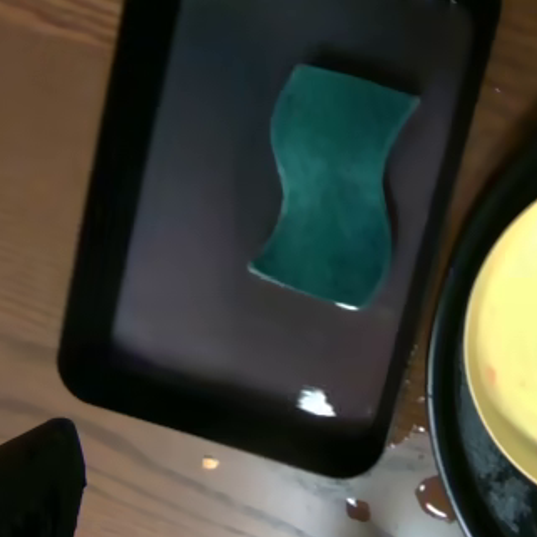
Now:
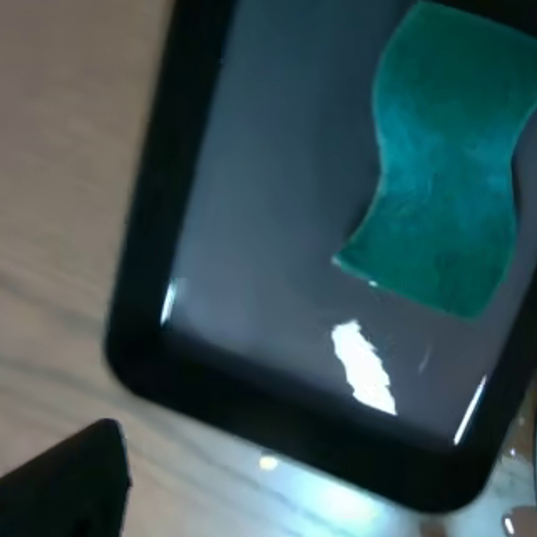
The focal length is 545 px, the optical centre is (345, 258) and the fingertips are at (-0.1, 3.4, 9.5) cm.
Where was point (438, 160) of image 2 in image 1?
[322, 183]
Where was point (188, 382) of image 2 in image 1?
[132, 389]
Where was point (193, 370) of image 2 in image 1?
[136, 380]
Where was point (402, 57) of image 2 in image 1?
[290, 107]
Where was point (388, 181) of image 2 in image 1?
[289, 202]
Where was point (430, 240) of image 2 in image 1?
[322, 246]
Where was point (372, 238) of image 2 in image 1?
[278, 249]
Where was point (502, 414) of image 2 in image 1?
[396, 387]
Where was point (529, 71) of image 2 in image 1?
[383, 109]
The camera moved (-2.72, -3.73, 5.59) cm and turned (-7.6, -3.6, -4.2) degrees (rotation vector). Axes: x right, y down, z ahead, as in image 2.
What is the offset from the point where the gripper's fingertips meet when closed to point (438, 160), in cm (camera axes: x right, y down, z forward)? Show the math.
Same point in image 1: (322, 183)
Lens distortion: small
With the camera's turn undone = (322, 183) rotated by (7.6, 3.6, 4.2) degrees = (365, 107)
Parallax in x = 365 - 438 = -73 px
Pixels from centre = 365 - 345 = 20 px
Depth = (focal length · move right - pixels from centre · move ahead) / parallax = (545 · (-2.72) - 20 · 5.59) / (-73) = (-1482.4 - 111.8) / (-73) = -1594.2 / (-73) = 21.8 cm
Right of the camera = (x - centre x) · depth / focal length = (438 - 345) · 21.8 / 545 = 3.7 cm
Down from the camera = (y - centre y) · depth / focal length = (160 - 258) · 21.8 / 545 = -3.9 cm
From the fingertips = (right, down, depth) - fingertips = (3.7, -3.9, 21.8) - (-0.1, 3.4, 9.5) = (3.8, -7.3, 12.3) cm
Between the fingers? no
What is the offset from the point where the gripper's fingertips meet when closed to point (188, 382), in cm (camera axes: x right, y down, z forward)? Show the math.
Same point in image 1: (132, 389)
Lens distortion: small
With the camera's turn undone = (132, 389) rotated by (7.6, 3.6, 4.2) degrees = (168, 299)
Parallax in y = 299 - 382 = -83 px
Pixels from centre = 299 - 258 = 41 px
Depth = (focal length · move down - pixels from centre · move ahead) / parallax = (545 · (-3.73) - 41 · 5.59) / (-83) = (-2032.85 - 229.19) / (-83) = -2262.04 / (-83) = 27.3 cm
Right of the camera = (x - centre x) · depth / focal length = (188 - 345) · 27.3 / 545 = -7.9 cm
Down from the camera = (y - centre y) · depth / focal length = (382 - 258) · 27.3 / 545 = 6.2 cm
From the fingertips = (right, down, depth) - fingertips = (-7.9, 6.2, 27.3) - (-0.1, 3.4, 9.5) = (-7.8, 2.8, 17.8) cm
Between the fingers? no
